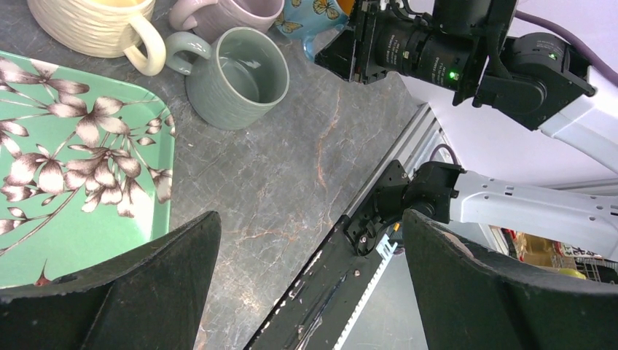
Looking from the camera, should the label 'the pale mug at column 232, row 91 is on the right of the cream mug at column 101, row 27' be rejected? No
Scanning the photo from top to bottom, which of the pale mug at column 232, row 91 or the lilac mug at column 207, row 16 would you reach first? The lilac mug
Suppose the cream mug at column 101, row 27 was the goal and the gripper had been traveling to the right as the camera sees it. Has it overshot or stopped short? Overshot
Would the centre of the photo get closer to the glossy handle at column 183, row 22 if the glossy handle were nudged slightly rightward? Yes
Would the glossy handle get closer to the centre if the camera's view shifted left? Yes
